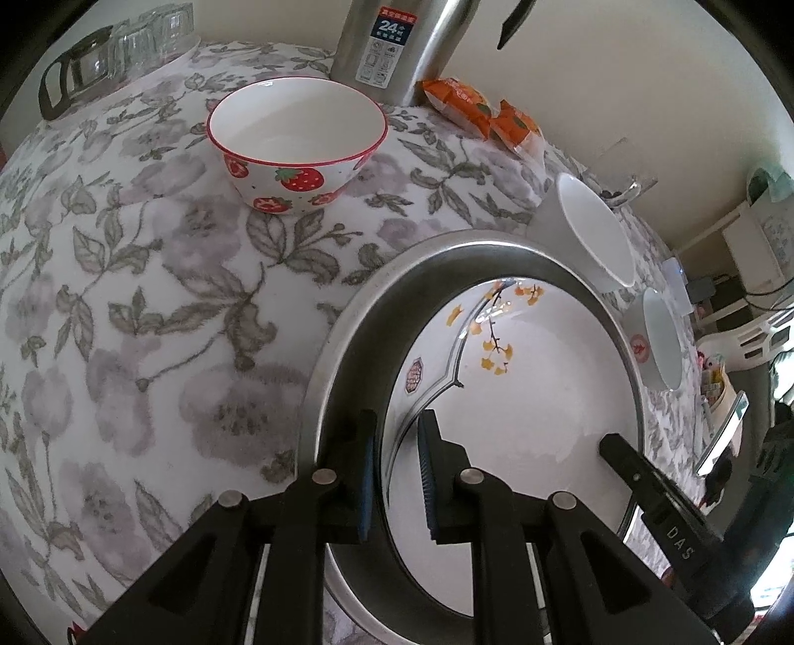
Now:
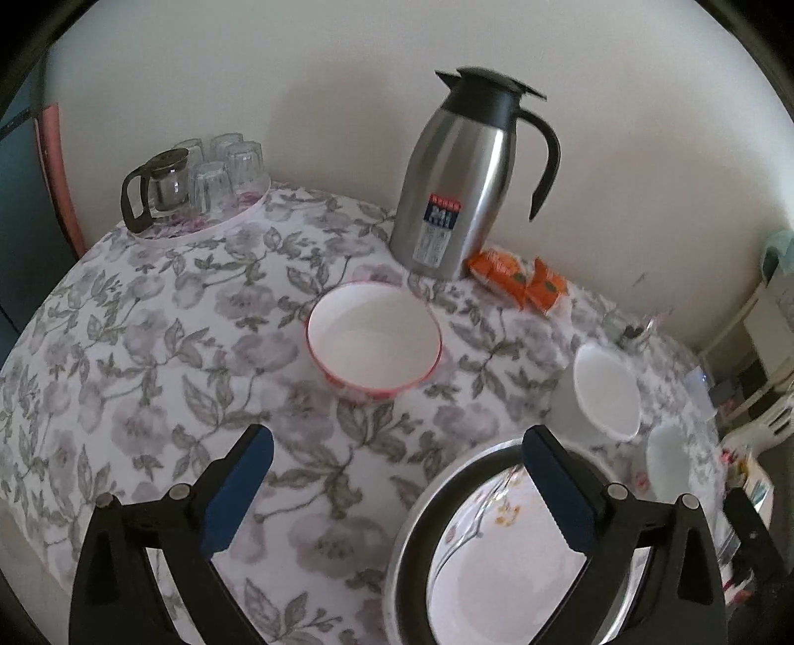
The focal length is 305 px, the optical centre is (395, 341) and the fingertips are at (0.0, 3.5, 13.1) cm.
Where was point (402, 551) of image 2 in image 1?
[327, 388]
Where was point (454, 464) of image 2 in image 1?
[405, 257]
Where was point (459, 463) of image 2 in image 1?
[413, 256]
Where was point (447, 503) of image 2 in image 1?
[401, 320]
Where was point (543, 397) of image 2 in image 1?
[516, 229]
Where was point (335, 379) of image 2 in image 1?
[235, 160]
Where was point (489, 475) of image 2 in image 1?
[466, 282]
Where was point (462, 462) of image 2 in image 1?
[417, 255]
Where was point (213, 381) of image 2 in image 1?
[101, 220]
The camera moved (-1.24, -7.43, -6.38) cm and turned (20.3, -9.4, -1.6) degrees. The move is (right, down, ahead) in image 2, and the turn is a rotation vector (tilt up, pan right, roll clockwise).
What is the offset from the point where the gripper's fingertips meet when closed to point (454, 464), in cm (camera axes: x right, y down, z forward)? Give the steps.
Same point in image 1: (405, 257)
Lens distortion: too large to triangulate
Depth ≈ 19.2 cm
Right of the camera ≈ 4.0 cm
Down from the camera ≈ 8.3 cm
Offset = (right, down, depth) - fingertips = (4.0, 8.3, 19.2) - (0.0, 3.5, 13.1) = (4.0, 4.8, 6.1) cm
Between the fingers? no
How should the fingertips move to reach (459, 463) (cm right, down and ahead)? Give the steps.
Same point in image 1: (413, 256)
Lens distortion: too large to triangulate
Depth ≈ 19.3 cm
Right of the camera ≈ 4.3 cm
Down from the camera ≈ 8.3 cm
Offset = (right, down, depth) - fingertips = (4.3, 8.3, 19.3) - (0.0, 3.5, 13.1) = (4.3, 4.8, 6.2) cm
Between the fingers? no
